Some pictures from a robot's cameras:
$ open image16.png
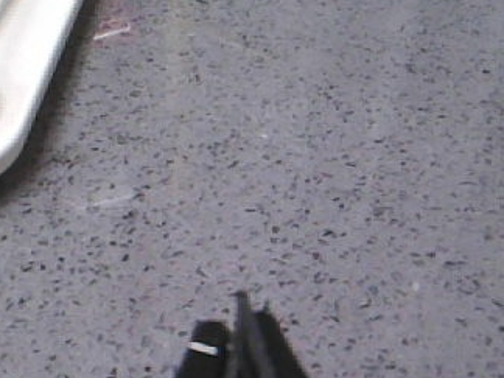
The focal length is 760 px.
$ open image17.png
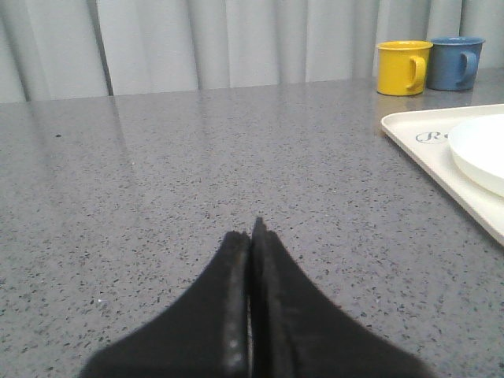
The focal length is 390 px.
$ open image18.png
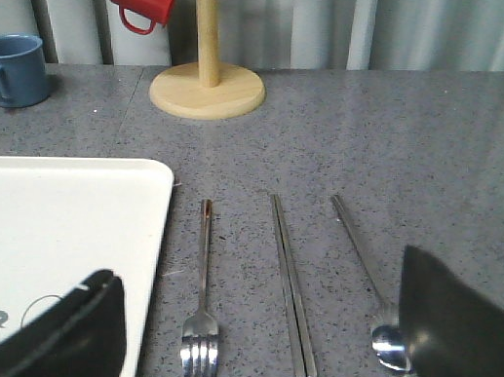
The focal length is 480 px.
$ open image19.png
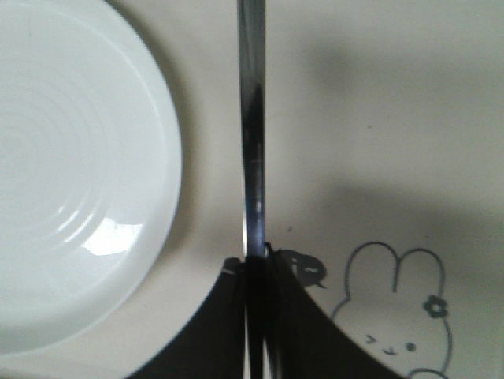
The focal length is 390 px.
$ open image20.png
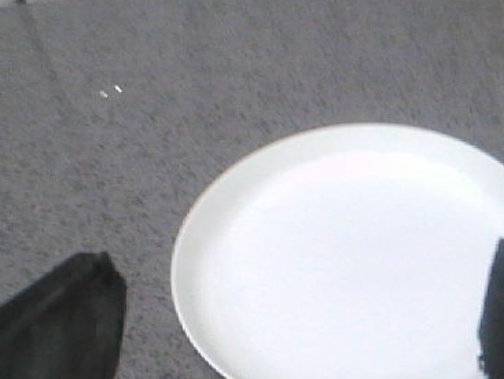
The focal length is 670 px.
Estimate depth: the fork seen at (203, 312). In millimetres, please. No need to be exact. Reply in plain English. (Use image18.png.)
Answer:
As far as I can tell, the fork seen at (203, 312) is 345 mm from the camera.
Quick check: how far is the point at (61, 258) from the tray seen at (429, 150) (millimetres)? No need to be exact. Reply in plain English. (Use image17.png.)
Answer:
Between the point at (61, 258) and the tray seen at (429, 150), the distance is 334 mm.
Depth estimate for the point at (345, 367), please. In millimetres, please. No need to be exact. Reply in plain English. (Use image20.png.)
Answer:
The picture puts the point at (345, 367) at a depth of 310 mm.
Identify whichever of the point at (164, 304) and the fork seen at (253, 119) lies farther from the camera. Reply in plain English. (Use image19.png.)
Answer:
Of the two, the point at (164, 304) and the fork seen at (253, 119), the farther is the point at (164, 304).
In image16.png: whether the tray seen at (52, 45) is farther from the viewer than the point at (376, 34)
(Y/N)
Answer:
N
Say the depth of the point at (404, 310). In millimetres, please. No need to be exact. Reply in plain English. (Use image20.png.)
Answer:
The point at (404, 310) lies at roughly 326 mm from the camera.
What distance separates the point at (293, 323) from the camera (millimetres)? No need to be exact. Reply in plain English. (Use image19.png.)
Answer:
Along the camera's viewing axis, the point at (293, 323) is 78 mm out.
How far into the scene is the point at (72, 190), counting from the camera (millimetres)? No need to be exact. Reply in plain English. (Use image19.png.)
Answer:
Seen from the camera, the point at (72, 190) lies at a depth of 196 mm.
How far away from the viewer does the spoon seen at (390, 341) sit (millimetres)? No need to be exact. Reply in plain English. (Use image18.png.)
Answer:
The camera's distance to the spoon seen at (390, 341) comes out to 331 mm.
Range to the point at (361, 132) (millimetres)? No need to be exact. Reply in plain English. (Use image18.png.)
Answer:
The point at (361, 132) appears at a camera distance of 556 mm.
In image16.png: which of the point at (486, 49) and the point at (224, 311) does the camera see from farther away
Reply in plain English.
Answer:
Of the point at (486, 49) and the point at (224, 311), the one with the larger depth is the point at (486, 49).
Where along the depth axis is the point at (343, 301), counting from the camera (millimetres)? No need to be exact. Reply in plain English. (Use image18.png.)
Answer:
The point at (343, 301) sits 361 mm from the camera.
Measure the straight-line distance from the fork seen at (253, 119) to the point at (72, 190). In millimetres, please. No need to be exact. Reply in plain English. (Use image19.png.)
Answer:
The direct distance between the fork seen at (253, 119) and the point at (72, 190) works out to 141 mm.
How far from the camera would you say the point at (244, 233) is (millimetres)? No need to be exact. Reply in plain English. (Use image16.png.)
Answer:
The estimated depth of the point at (244, 233) from the camera is 214 mm.
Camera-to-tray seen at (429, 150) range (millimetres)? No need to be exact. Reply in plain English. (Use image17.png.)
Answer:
Seen from the camera, the tray seen at (429, 150) lies at a depth of 381 mm.
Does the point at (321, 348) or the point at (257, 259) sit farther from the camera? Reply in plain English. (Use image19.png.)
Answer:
Of the point at (321, 348) and the point at (257, 259), the one farther from the camera is the point at (257, 259).
